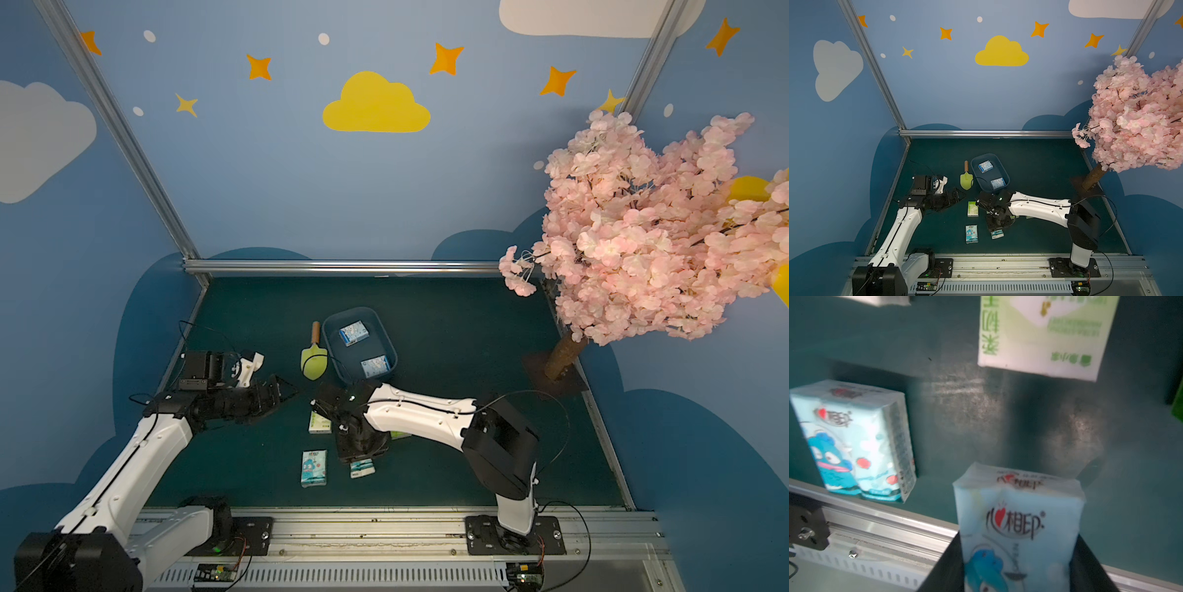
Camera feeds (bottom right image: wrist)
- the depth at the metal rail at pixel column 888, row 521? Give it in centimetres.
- 20.7 centimetres
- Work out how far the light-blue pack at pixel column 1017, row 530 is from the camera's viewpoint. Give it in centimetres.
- 7.0 centimetres
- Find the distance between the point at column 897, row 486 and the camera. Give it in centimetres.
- 14.1 centimetres
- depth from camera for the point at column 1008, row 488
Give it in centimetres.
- 6.9 centimetres
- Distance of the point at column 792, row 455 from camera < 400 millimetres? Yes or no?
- Yes
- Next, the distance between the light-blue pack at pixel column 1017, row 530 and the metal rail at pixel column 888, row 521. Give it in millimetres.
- 177 millimetres
